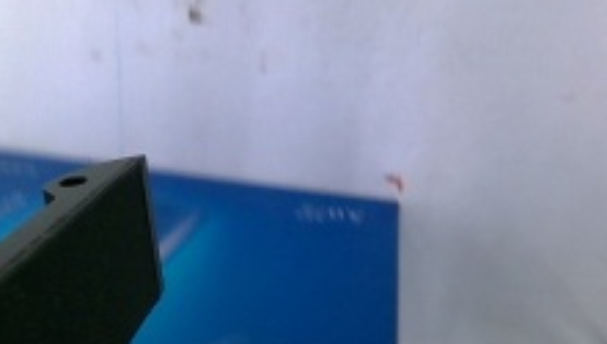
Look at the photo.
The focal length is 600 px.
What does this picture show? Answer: A blurry view of a blue rectangular object with a lighter blue pattern against a pale, marked surface, with a dark gripper part at the lower left.
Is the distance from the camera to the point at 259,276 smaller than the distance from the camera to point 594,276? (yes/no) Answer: yes
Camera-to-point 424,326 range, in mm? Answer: approx. 356 mm
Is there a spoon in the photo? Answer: No, there is no spoon in view.
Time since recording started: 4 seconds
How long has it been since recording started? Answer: It has been 4 seconds since recording started.
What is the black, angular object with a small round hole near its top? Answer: Part of the gripper
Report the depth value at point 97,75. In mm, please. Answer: approx. 339 mm
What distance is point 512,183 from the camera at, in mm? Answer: approx. 321 mm
